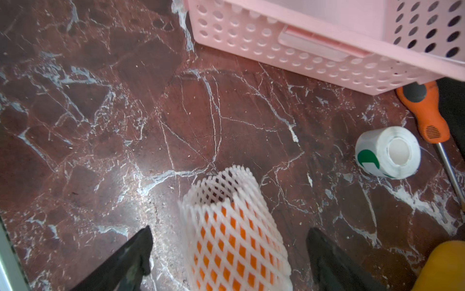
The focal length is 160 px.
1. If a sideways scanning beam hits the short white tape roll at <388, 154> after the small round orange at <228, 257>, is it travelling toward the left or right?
right
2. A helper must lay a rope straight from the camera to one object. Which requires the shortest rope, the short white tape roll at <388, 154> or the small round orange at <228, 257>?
the small round orange
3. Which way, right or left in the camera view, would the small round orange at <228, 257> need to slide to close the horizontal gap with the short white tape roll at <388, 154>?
right
